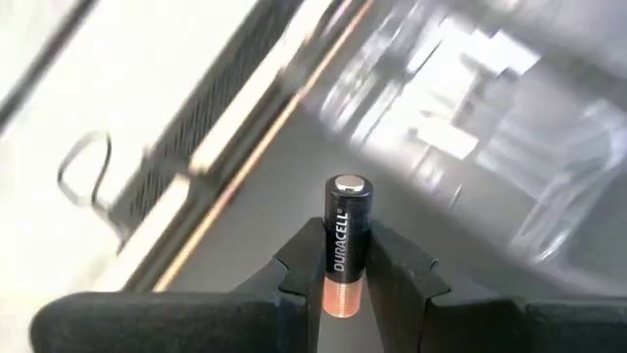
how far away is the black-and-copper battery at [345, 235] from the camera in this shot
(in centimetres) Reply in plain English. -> The black-and-copper battery at [345, 235] lies at roughly 9.0 centimetres from the camera.
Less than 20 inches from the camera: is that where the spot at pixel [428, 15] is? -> yes
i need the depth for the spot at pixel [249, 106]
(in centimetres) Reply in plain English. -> Looking through the camera, the spot at pixel [249, 106] is about 27.5 centimetres away.
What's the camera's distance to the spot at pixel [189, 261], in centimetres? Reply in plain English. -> The spot at pixel [189, 261] appears at a camera distance of 28.0 centimetres.
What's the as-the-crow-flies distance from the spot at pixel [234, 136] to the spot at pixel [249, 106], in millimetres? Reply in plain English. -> The vector from the spot at pixel [234, 136] to the spot at pixel [249, 106] has a length of 29 millimetres.
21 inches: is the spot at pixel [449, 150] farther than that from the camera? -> no
